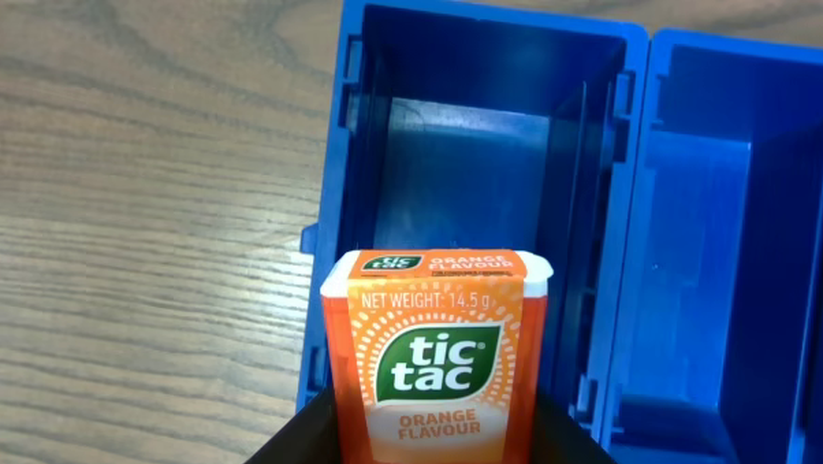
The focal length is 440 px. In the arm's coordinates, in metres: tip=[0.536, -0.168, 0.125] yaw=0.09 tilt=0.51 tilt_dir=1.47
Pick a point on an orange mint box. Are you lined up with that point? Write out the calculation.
Orange mint box: at (439, 362)
Where the gripper would land: (427, 411)
Gap right in the picture ≈ 0.000 m
Gap up in the picture ≈ 0.015 m
Picture right, in the arm's axes = (cos(yaw), sin(yaw)) = (cos(0.09), sin(0.09)) = (0.996, 0.090)
Picture up, in the arm's axes = (-sin(yaw), cos(yaw)) = (-0.090, 0.996)
Move = gap right * picture right + gap up * picture up = 0.000 * (0.996, 0.090) + 0.015 * (-0.090, 0.996) = (-0.001, 0.015) m
Goal = tip + move = (0.536, -0.168) + (-0.001, 0.015) = (0.535, -0.153) m
Length of the move = sqrt((-0.001)^2 + 0.015^2) = 0.015 m
Lined up (within 0.02 m)? 0.015 < 0.02, so yes
